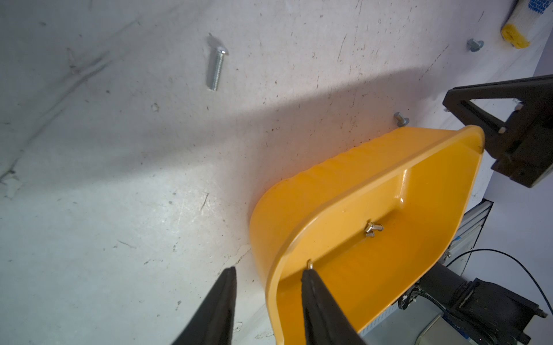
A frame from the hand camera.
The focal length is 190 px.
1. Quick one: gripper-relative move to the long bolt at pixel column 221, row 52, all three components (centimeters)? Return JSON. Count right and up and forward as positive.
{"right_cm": -2.9, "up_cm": 9.4, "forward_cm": 6.8}
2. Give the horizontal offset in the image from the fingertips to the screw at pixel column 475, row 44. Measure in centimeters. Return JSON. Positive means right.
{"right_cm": 24.3}
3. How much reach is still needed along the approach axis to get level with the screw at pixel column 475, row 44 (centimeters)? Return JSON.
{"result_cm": 20.7}
